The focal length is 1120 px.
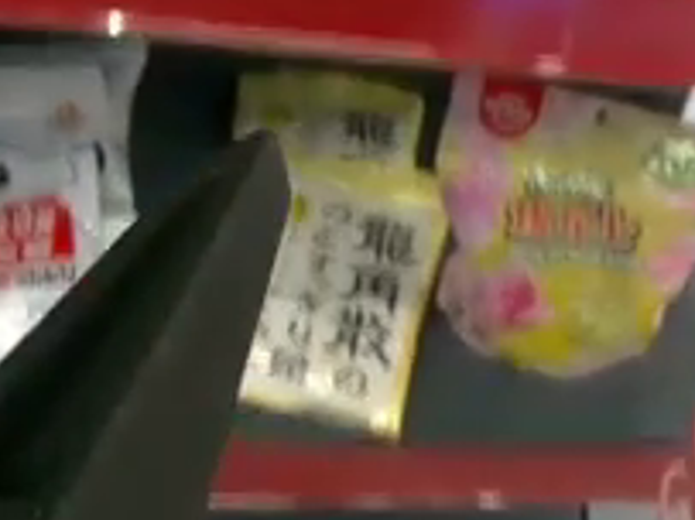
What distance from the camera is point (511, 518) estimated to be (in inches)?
43.57

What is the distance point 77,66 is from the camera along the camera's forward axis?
0.811 meters

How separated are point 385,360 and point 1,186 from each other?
259mm

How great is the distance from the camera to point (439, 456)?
729 mm

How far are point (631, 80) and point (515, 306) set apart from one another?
0.323m

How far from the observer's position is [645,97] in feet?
2.154

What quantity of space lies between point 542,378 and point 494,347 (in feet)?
0.128

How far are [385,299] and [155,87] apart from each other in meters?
0.246

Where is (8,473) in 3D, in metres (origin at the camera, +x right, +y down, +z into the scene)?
(-0.023, 0.015, 0.088)

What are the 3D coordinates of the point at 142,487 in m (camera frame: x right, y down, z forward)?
(-0.015, 0.017, 0.092)

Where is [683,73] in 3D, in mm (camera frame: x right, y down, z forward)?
(123, -69, 399)

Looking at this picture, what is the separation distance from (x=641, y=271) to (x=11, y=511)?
627 millimetres

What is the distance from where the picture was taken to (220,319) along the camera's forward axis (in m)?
0.107

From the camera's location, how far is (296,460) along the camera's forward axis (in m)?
0.732

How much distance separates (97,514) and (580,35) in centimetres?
33.7

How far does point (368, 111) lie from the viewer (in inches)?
33.10

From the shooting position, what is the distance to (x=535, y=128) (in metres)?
0.641

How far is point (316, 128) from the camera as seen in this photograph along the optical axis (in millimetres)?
829
